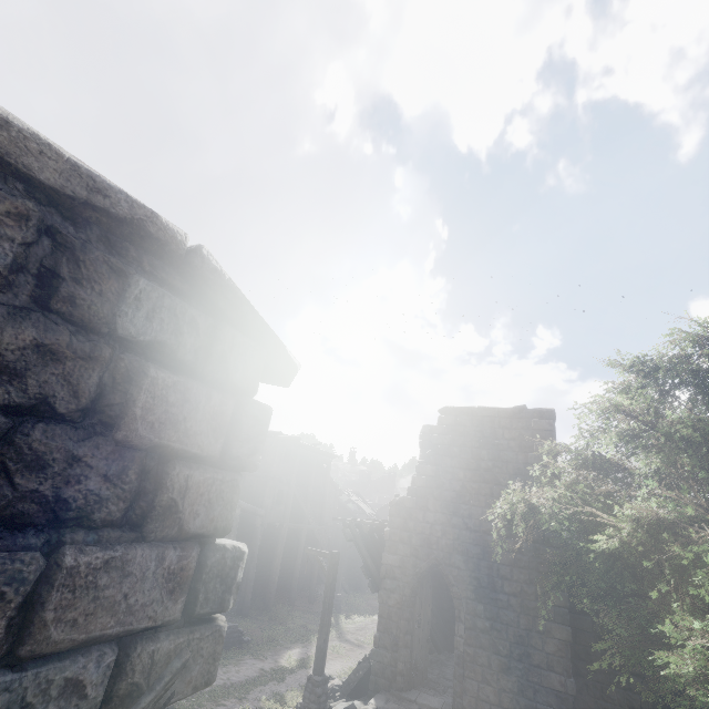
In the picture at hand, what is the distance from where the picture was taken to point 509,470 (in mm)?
12906

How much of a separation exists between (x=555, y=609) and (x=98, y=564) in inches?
537

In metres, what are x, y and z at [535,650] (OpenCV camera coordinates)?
(5.46, 8.94, 10.70)

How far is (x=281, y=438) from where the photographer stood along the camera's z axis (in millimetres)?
25016

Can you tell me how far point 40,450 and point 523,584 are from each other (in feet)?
45.7

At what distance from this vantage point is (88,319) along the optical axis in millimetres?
1651

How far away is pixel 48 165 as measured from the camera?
1525mm

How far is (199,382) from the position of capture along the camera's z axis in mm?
2137

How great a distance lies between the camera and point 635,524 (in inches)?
216

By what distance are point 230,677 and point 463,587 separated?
29.5ft

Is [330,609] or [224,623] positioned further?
[330,609]

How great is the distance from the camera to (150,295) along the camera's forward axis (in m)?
1.88

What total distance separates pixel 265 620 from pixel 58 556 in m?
24.2

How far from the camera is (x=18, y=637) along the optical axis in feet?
4.50

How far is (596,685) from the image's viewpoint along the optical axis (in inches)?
420

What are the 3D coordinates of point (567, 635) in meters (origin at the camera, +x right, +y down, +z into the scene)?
(6.33, 8.33, 10.52)

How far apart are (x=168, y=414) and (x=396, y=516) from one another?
13621 mm

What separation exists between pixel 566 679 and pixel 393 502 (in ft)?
22.6

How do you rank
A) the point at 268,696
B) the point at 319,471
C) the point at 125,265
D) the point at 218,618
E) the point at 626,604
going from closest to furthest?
the point at 125,265, the point at 218,618, the point at 626,604, the point at 268,696, the point at 319,471

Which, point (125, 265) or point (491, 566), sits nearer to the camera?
point (125, 265)

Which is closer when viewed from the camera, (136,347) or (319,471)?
(136,347)

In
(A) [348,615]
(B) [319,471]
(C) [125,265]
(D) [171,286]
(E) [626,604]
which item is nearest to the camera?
(C) [125,265]

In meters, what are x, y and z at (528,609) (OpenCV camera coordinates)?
(5.48, 8.02, 11.13)
